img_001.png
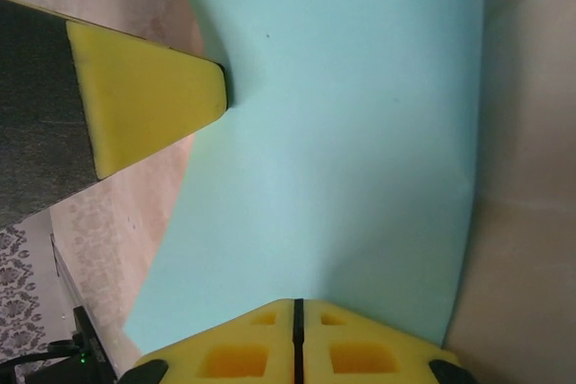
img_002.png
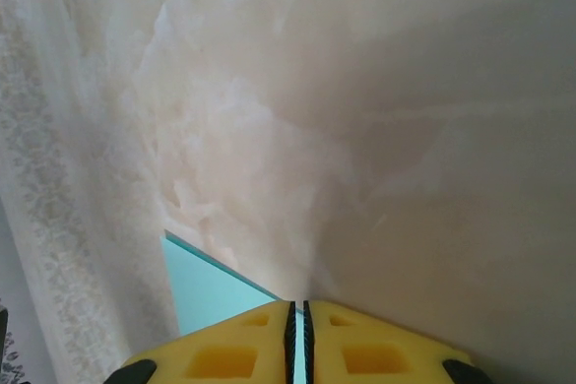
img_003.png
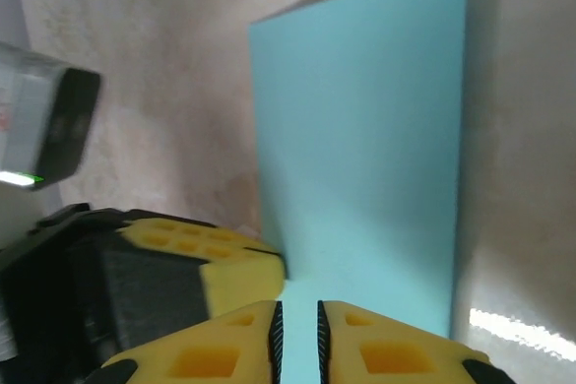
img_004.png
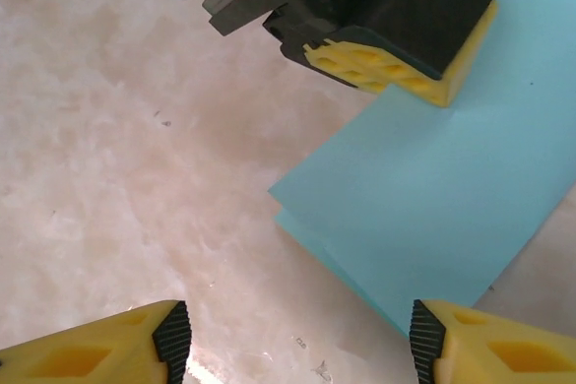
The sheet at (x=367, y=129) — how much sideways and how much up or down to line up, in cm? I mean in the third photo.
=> Jog 2.1 cm right and 3.2 cm up.
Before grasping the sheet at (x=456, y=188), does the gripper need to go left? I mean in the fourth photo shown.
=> No
